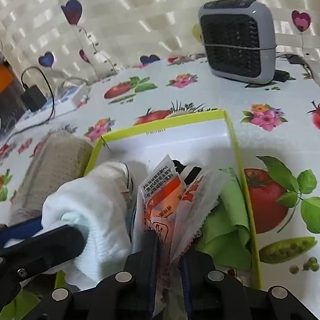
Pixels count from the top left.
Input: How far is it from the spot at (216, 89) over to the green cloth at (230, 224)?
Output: The distance is about 24.2 cm.
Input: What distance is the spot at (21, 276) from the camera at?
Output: The depth is 7.1 cm.
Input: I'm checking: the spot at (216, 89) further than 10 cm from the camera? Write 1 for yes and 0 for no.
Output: 1
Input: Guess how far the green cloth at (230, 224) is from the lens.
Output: About 12.6 cm from the camera.
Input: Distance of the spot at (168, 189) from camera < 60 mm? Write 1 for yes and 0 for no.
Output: 0
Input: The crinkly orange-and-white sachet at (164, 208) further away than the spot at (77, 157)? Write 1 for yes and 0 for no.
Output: 0
